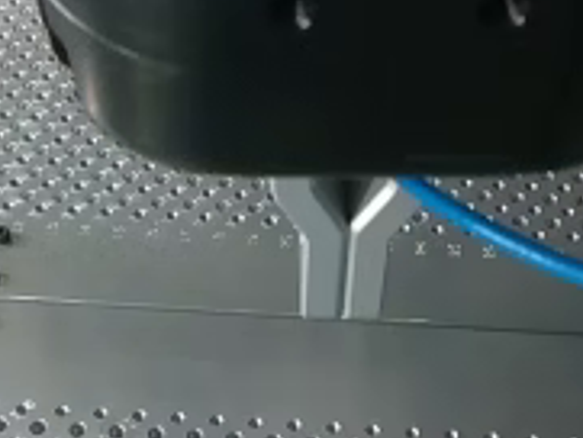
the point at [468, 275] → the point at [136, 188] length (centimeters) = 20.7
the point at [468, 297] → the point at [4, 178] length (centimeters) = 29.0
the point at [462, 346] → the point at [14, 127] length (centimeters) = 31.9
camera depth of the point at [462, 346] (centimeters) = 53.1
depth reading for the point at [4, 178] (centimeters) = 60.3
